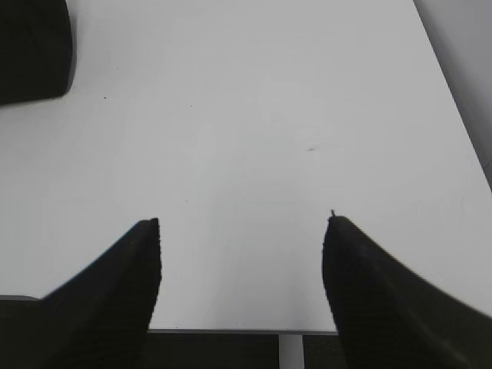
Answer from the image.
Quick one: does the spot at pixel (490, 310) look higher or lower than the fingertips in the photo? lower
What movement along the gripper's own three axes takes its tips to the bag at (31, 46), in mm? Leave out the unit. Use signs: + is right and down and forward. (-205, -29, +299)
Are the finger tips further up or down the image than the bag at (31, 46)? down
